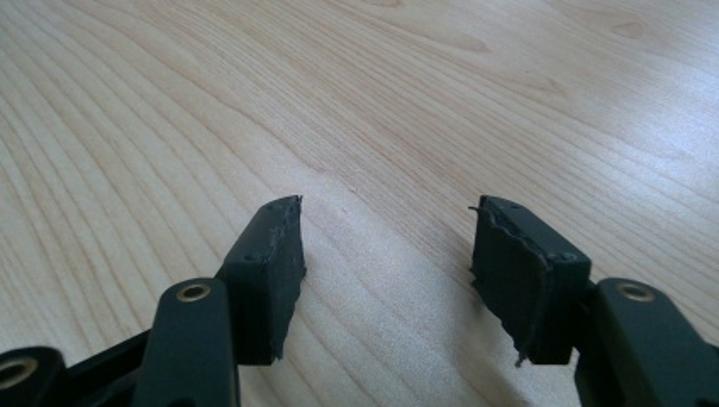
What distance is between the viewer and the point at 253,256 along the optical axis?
0.067 metres

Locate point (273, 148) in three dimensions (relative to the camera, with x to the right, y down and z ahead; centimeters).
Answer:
(-3.1, -2.0, 13.3)

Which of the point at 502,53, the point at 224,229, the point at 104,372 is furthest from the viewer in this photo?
the point at 502,53

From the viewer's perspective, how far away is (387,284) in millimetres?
107

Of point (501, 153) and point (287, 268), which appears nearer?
point (287, 268)

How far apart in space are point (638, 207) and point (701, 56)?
94 mm

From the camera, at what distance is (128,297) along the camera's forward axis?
0.105 meters

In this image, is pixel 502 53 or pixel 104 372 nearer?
pixel 104 372

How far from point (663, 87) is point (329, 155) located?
13.9 centimetres

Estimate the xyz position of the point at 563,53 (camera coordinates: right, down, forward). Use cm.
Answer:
(9.0, -6.5, 16.0)

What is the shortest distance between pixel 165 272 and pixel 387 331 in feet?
0.221

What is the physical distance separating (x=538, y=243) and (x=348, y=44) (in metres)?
0.128

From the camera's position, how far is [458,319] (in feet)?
0.333

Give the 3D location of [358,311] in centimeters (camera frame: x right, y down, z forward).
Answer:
(0.0, 3.0, 10.3)

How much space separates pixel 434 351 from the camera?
97 mm

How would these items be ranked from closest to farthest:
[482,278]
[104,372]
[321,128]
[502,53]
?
[104,372] → [482,278] → [321,128] → [502,53]

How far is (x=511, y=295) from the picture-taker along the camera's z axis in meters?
0.076

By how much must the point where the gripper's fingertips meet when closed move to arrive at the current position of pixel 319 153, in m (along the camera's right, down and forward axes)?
(-0.023, -0.024, 0.019)

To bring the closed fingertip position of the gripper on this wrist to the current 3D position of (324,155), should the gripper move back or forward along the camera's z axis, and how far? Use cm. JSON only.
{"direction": "forward", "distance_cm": 1.9}

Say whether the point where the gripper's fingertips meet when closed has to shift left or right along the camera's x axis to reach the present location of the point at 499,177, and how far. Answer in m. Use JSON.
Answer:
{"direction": "right", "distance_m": 0.039}

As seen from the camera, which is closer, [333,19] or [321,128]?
[321,128]

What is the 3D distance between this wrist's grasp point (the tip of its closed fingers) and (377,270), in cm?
1.4

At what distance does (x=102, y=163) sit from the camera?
12.9 cm

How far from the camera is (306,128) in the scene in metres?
0.138

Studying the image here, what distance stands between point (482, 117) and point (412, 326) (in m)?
0.084

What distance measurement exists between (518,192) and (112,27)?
19.1cm

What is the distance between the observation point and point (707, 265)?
0.109 metres
